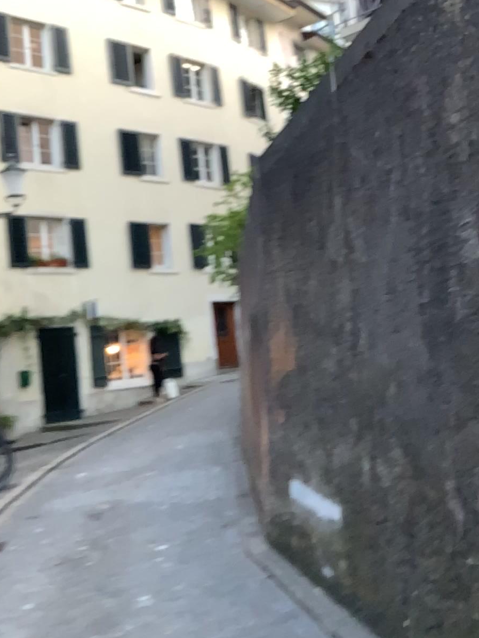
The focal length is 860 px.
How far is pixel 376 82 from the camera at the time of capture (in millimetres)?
3996

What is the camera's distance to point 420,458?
3.56 metres

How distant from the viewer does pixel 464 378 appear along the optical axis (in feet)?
10.4

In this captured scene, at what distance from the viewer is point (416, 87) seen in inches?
140

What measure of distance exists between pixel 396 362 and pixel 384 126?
1085 mm

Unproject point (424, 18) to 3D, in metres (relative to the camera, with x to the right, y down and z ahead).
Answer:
(0.78, -1.26, 3.48)

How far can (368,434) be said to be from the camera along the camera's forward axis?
409 cm

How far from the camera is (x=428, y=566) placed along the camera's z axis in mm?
3494

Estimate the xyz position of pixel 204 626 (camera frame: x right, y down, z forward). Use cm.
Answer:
(-17, 158, 464)

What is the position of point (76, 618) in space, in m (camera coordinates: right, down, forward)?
(-0.89, 1.64, 5.00)

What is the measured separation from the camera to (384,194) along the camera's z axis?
3.87 meters

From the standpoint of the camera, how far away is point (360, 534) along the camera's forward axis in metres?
4.24

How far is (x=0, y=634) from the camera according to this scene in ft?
16.2
